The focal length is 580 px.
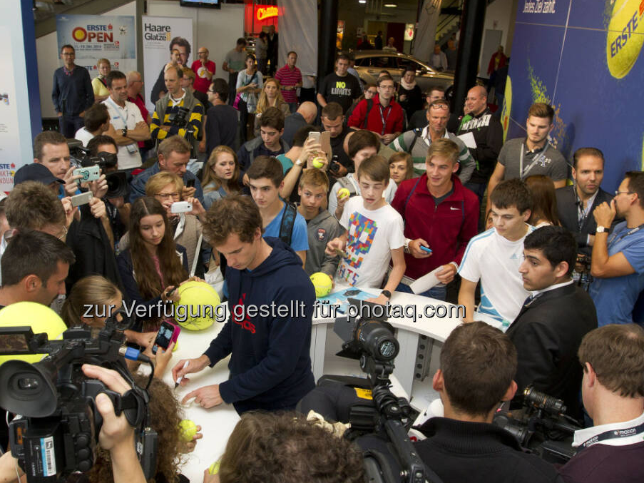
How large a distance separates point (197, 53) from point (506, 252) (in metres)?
8.72

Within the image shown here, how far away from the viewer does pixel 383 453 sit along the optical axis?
1.46 m

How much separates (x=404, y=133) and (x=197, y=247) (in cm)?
267

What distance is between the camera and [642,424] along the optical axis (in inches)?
72.1

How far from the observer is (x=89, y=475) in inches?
59.6

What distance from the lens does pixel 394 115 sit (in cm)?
693

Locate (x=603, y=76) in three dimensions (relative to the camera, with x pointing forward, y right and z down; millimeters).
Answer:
(4466, 2088, -1224)

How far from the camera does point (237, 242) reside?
235cm

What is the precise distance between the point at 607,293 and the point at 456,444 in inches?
93.1

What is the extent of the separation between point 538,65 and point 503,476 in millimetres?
5489

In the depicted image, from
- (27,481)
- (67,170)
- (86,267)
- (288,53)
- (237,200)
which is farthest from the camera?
(288,53)

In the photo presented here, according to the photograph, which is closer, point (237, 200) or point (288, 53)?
point (237, 200)

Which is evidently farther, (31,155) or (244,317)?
(31,155)

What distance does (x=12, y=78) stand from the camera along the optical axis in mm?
4887

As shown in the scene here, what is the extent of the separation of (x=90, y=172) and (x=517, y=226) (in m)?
2.41

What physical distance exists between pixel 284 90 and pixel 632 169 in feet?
20.2

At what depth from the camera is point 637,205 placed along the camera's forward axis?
11.3 ft

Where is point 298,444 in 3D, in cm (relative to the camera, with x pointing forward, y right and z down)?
(126, -5, 45)

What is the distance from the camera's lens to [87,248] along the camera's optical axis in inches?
121

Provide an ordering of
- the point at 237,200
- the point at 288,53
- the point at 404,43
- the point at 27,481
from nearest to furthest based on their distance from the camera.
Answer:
the point at 27,481, the point at 237,200, the point at 288,53, the point at 404,43

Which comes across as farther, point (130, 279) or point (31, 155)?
point (31, 155)

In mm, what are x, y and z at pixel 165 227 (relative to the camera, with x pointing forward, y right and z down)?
(3239, -900, -81)

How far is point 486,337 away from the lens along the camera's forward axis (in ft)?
5.83
